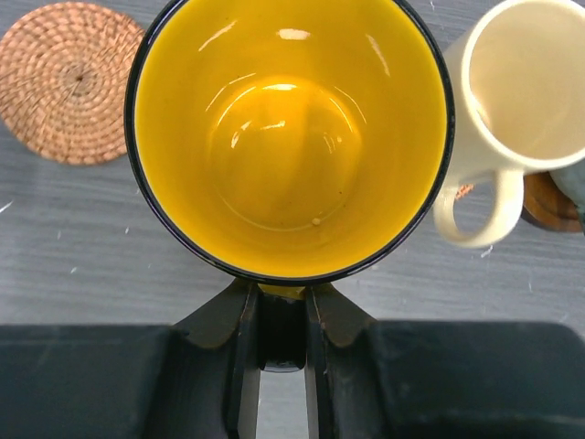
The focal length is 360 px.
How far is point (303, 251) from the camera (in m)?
0.124
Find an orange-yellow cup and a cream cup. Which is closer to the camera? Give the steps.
Orange-yellow cup: at (288, 137), depth ≈ 15.0 cm
Cream cup: at (526, 87), depth ≈ 19.7 cm
Comparison: 15.0 < 19.7
Answer: orange-yellow cup
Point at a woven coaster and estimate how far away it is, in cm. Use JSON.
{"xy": [69, 83], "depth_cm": 22.9}
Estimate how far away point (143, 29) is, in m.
0.241
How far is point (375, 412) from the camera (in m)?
0.051
